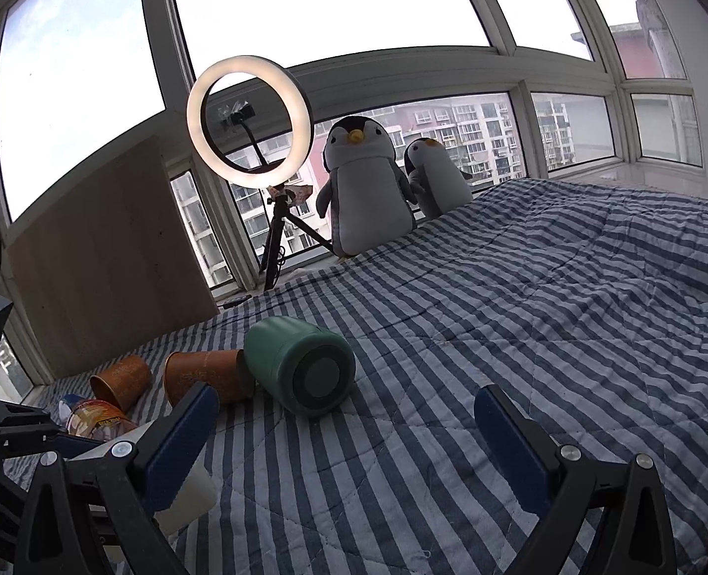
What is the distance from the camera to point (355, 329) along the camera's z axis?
360 mm

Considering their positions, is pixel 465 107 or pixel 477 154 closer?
pixel 465 107

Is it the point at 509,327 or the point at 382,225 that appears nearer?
the point at 509,327

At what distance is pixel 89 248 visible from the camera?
0.47m

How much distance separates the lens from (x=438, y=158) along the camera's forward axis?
2.069 ft

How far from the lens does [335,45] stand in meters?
0.58

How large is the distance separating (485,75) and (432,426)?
2.847ft

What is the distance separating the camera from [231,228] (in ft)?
2.04

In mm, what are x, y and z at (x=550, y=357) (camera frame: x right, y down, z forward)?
(169, 59, 218)

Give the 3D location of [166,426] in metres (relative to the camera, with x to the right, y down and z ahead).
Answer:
(-0.056, 0.041, 0.072)

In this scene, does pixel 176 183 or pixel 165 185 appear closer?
pixel 165 185

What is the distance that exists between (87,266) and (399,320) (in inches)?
25.75

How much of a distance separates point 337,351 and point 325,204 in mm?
447

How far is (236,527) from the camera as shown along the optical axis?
154 mm

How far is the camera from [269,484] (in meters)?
0.19

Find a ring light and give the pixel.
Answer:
(250, 116)

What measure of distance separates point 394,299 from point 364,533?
11.66 inches

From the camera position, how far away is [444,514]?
5.40 inches
